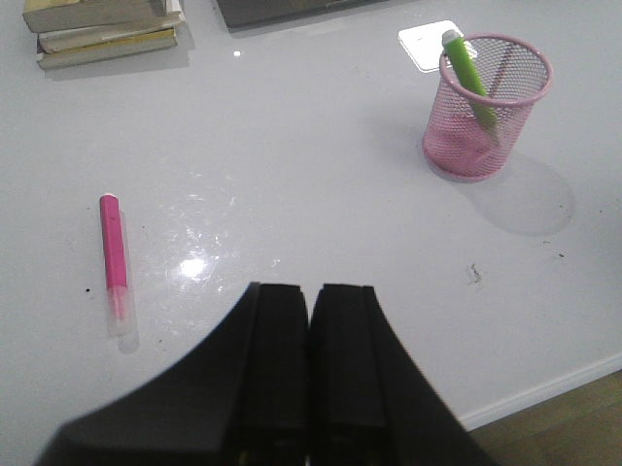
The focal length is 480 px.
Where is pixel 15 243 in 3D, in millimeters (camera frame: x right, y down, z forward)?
(-251, 25, 409)

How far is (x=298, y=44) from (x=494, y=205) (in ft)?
0.964

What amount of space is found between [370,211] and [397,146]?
0.276 feet

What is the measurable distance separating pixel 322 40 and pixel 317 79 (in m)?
0.068

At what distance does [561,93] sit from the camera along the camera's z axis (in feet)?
1.676

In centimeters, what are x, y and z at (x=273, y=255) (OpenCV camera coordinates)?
(-3.2, 3.6, 40.0)

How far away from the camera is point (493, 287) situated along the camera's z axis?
1.254 feet

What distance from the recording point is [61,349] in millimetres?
356

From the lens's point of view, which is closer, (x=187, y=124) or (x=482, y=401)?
(x=482, y=401)

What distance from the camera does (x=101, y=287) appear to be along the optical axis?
1.261 ft

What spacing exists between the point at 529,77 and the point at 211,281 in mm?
315

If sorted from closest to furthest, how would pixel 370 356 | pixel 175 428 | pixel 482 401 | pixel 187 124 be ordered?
pixel 175 428 < pixel 370 356 < pixel 482 401 < pixel 187 124

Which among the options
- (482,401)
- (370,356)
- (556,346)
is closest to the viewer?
(370,356)

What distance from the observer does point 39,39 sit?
0.520 meters

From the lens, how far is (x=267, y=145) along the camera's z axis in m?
0.473

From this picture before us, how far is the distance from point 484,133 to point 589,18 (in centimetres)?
32.2

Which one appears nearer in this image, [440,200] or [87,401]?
[87,401]

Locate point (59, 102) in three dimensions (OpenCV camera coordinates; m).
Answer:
(-0.265, -0.117, 0.508)

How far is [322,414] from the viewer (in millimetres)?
75

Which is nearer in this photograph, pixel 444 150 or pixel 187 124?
pixel 444 150

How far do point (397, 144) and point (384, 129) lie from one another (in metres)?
0.023

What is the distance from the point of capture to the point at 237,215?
424mm

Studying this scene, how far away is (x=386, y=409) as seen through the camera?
0.247 feet
